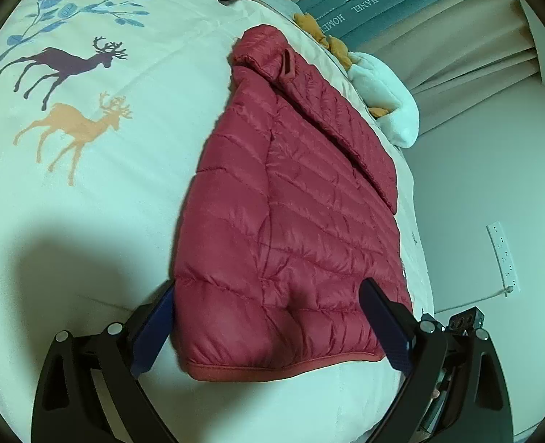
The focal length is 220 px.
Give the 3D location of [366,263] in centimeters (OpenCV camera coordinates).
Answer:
(9.2, 4.1, 20.1)

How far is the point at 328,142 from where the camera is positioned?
28.7cm

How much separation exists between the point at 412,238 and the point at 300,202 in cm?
64.7

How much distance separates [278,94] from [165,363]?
28.3 cm

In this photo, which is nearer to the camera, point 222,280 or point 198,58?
point 222,280

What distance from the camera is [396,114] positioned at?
2.321 ft

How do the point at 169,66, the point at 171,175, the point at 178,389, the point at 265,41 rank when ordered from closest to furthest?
1. the point at 178,389
2. the point at 171,175
3. the point at 169,66
4. the point at 265,41

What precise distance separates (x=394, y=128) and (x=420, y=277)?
0.582m

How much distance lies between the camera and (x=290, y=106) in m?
0.245

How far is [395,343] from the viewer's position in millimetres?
69

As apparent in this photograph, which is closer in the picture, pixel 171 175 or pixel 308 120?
pixel 171 175

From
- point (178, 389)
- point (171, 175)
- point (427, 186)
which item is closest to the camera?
point (178, 389)

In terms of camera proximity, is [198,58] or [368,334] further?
[198,58]

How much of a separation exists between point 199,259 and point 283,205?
80mm

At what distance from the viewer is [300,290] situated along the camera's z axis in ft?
0.454

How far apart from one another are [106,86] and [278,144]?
0.524 ft

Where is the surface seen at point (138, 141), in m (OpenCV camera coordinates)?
(-0.084, -0.050, 0.114)

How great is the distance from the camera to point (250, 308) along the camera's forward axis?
0.102 metres

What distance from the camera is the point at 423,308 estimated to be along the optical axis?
1.628 feet

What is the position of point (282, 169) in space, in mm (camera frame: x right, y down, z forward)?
(9, -45, 187)

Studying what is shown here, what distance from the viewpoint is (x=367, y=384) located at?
190 mm

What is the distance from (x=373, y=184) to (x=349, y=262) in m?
0.242

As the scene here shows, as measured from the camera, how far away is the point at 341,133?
29.3 centimetres
